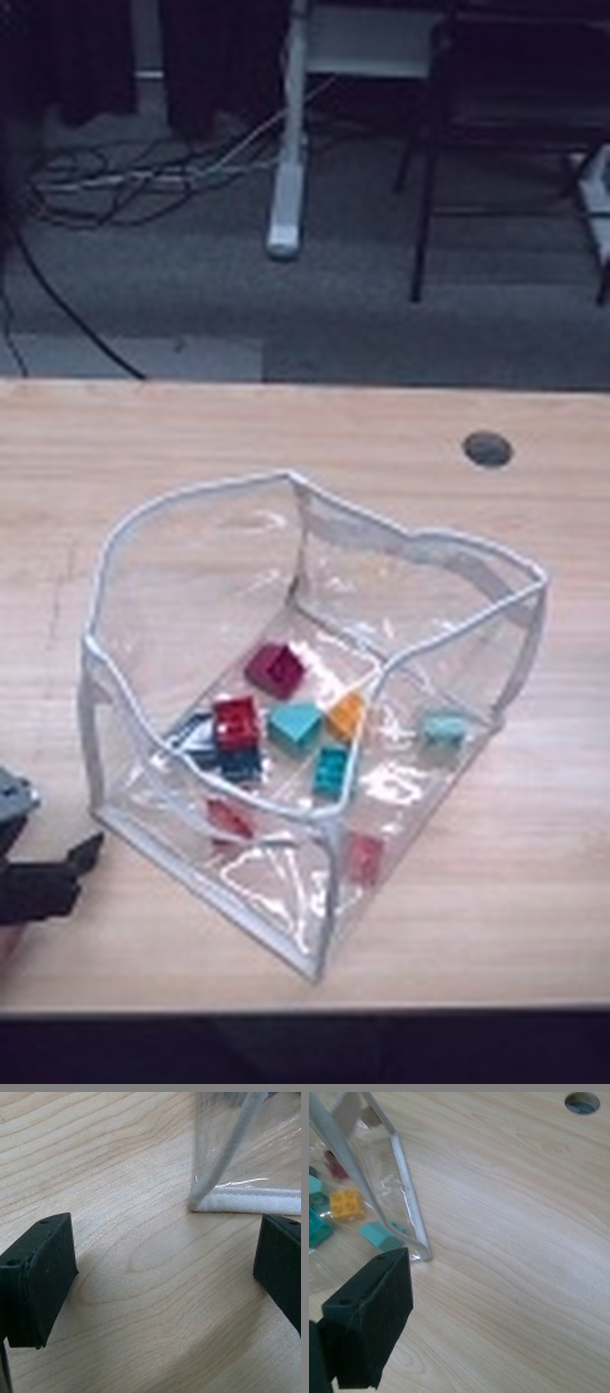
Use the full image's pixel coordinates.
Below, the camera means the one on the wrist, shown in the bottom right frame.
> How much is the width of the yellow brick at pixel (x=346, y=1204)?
about 3.3cm
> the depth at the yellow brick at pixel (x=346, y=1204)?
about 31.1cm
